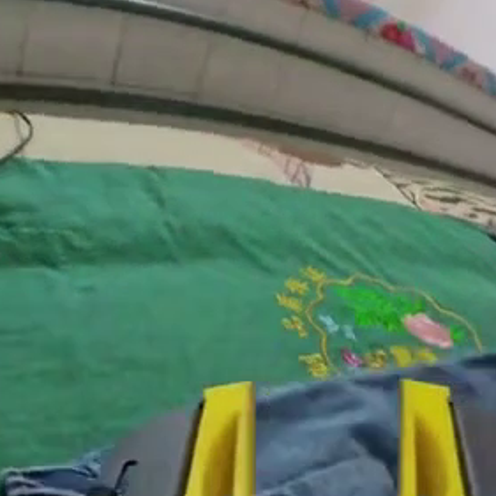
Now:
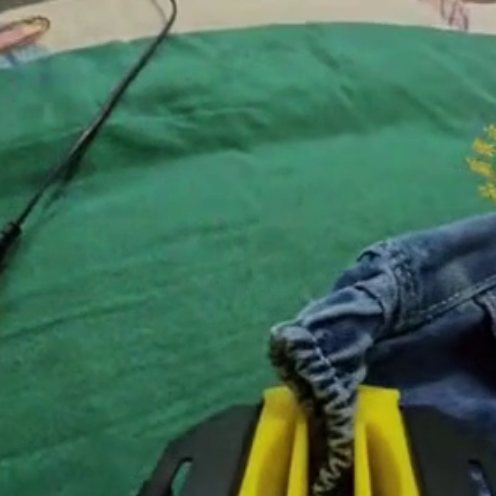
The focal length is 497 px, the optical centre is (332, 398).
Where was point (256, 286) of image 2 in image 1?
[25, 388]
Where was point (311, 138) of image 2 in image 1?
[121, 264]
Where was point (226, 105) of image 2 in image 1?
[49, 225]
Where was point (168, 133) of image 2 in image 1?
out of view
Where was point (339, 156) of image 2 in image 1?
[144, 281]
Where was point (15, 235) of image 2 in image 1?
out of view
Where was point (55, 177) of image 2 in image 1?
out of view
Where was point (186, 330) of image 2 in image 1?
out of view
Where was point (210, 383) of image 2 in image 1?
out of view
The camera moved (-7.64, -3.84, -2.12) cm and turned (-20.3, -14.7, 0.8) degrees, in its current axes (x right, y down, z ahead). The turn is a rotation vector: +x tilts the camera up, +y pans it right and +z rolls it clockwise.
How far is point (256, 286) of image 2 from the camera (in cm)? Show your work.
Same point in image 1: (25, 388)
Lens distortion: too large to triangulate
Depth by eye ~ 35.0 cm
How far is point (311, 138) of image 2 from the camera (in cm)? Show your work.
Same point in image 1: (121, 264)
Lens distortion: too large to triangulate
Depth by eye ~ 44.1 cm
